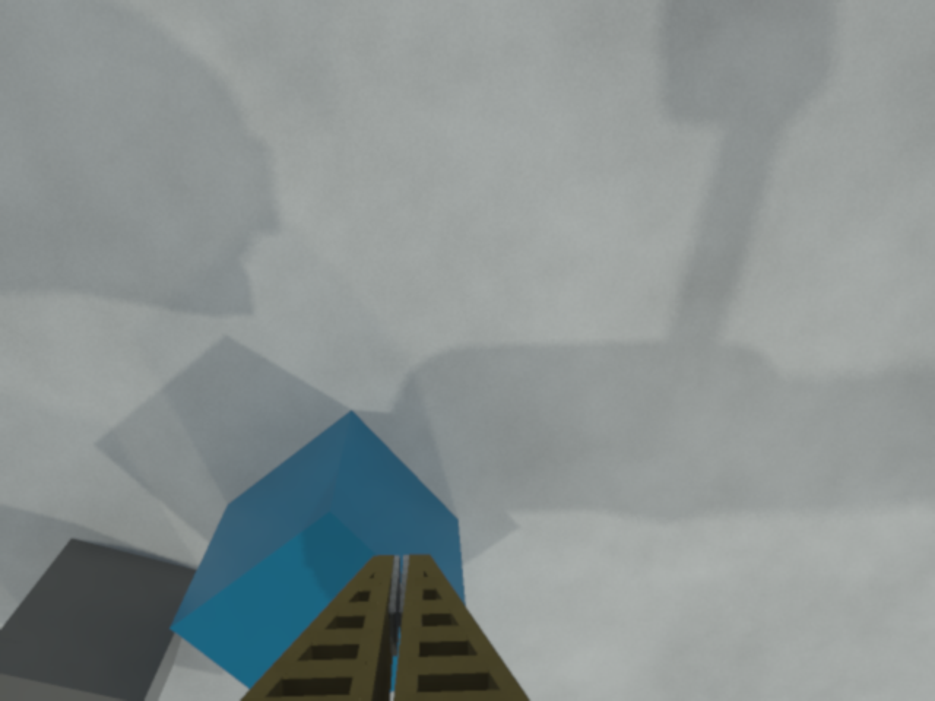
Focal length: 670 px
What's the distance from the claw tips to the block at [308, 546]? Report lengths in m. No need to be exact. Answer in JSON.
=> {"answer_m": 0.03}
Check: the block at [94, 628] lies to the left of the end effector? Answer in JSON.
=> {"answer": true}
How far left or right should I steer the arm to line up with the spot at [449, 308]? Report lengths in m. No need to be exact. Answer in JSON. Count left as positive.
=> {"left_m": -0.01}
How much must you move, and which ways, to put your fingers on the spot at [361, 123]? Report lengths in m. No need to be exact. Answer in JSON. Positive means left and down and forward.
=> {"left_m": 0.01, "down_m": -0.08, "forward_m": 0.08}
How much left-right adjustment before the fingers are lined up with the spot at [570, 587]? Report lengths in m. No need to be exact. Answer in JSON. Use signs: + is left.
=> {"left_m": -0.05}
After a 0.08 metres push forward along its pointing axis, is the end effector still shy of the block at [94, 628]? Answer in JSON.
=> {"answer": false}
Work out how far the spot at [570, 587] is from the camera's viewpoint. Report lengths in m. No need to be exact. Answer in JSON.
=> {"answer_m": 0.24}
